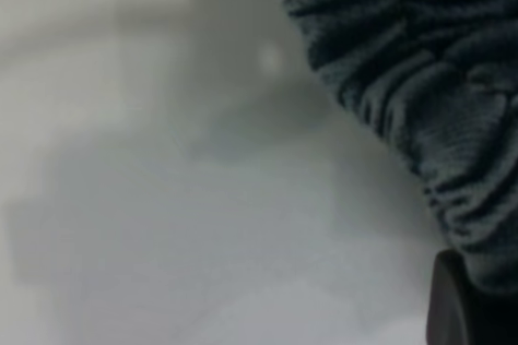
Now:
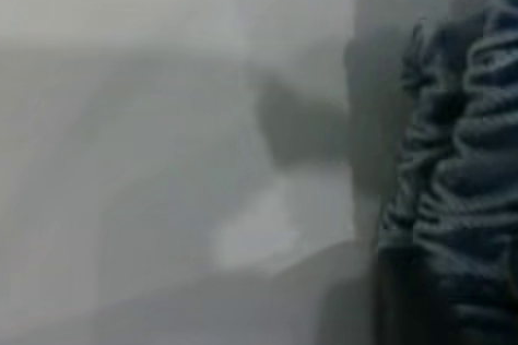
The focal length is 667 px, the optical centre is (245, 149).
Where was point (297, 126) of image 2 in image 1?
out of view
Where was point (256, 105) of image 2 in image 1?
out of view
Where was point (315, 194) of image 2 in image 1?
out of view
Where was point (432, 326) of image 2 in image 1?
on the gripper
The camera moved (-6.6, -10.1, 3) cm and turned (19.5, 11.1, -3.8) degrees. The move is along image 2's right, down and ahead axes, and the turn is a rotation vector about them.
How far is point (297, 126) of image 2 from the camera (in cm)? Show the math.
Match in image 1: out of view, so can't triangulate
Depth by eye ≈ 21.6 cm
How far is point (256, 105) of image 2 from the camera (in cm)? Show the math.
Match in image 1: out of view, so can't triangulate
Depth by eye ≈ 21.3 cm
